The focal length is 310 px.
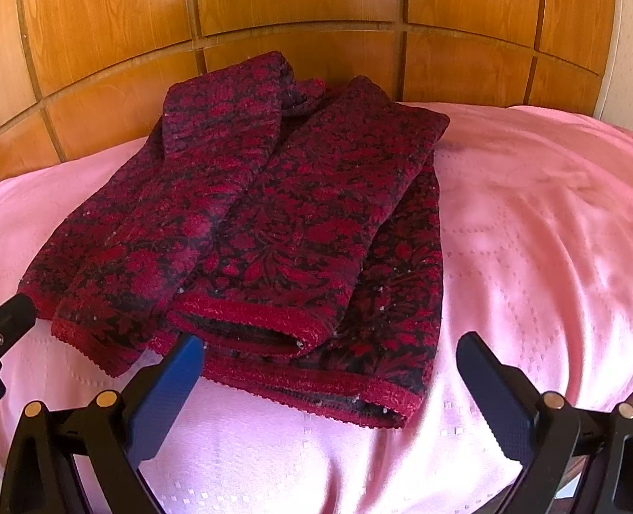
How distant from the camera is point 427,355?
136mm

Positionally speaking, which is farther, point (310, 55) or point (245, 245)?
point (310, 55)

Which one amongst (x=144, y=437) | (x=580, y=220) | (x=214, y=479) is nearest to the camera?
(x=144, y=437)

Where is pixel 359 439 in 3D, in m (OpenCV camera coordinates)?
(0.022, 0.097, 0.141)

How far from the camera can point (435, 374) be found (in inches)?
6.04

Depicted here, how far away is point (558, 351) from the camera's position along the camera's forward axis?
0.153 metres

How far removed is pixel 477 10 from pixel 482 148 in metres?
0.383

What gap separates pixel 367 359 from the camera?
132 millimetres

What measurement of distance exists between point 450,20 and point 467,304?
0.576m

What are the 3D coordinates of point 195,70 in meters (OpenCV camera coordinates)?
(-0.217, -0.328, 0.440)

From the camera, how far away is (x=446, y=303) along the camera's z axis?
18.4 centimetres

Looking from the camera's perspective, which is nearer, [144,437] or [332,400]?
[144,437]

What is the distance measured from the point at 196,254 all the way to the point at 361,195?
112mm

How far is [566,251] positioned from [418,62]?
1.575 ft

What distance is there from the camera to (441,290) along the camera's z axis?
0.164 meters

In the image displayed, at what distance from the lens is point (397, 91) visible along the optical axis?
53.7cm

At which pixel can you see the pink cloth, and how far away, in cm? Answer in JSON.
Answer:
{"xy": [553, 226], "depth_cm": 22.6}

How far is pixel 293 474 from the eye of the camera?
0.130 m

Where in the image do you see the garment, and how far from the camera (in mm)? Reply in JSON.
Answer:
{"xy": [279, 226], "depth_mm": 182}
